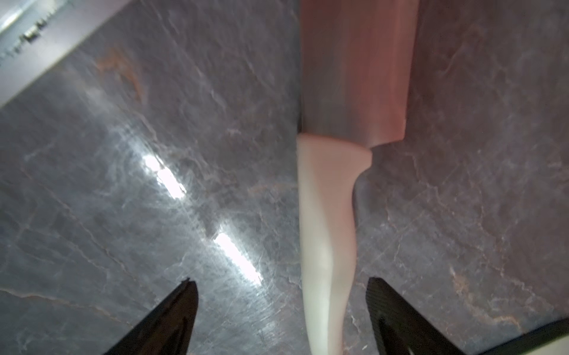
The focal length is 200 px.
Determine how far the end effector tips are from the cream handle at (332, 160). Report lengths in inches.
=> about 2.4 inches
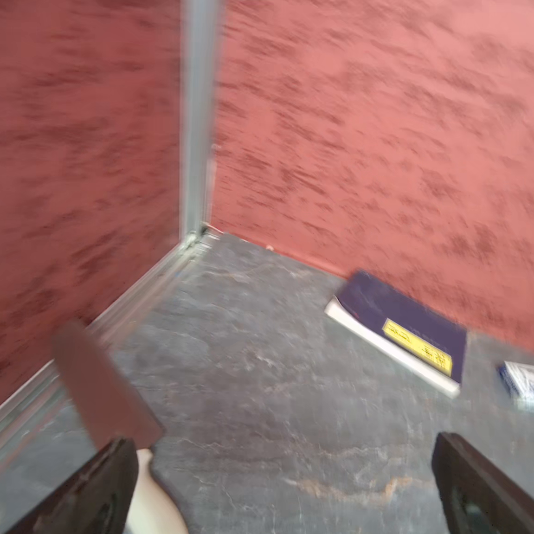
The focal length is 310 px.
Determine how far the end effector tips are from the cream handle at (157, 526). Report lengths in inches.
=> about 7.4 inches
